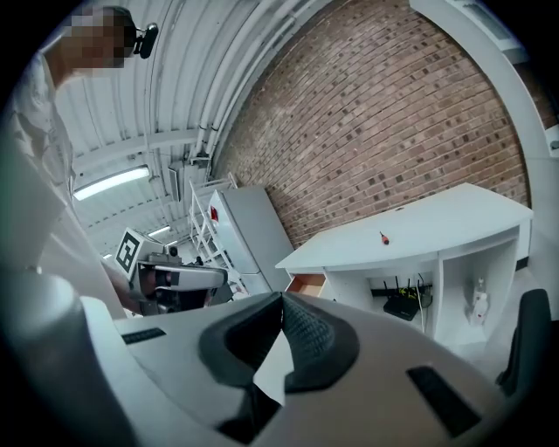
Range to pixel (199,222), in mm? Leave out the unit.
Answer:
2396
Range to pixel (355,132), in mm? Leave out the unit.
Answer:
727
Range to pixel (196,312), in mm? Leave out the unit.
Answer:
62
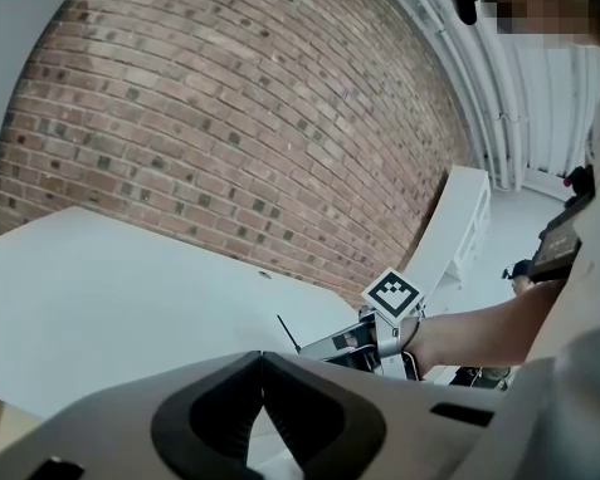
Range to pixel (146,322), in mm? Leave out the unit.
Answer:
224
Range to pixel (404,127), in mm? Leave out the unit.
Answer:
966
Range to pixel (181,392), in mm? Leave out the unit.
Answer:
44
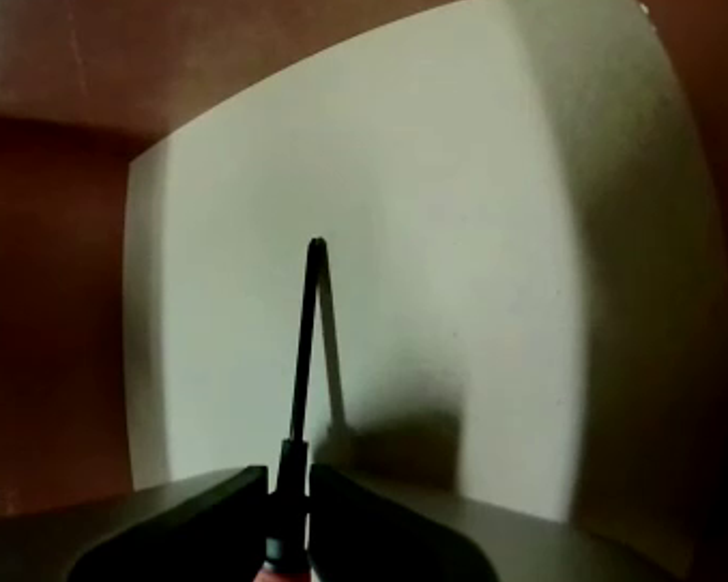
Range to pixel (50,325), in mm? Leave out the unit.
Answer:
122
Range to pixel (127,359), in mm? Leave out the unit.
Answer:
159
Range to pixel (402,286), in mm? Leave out the unit.
Answer:
105
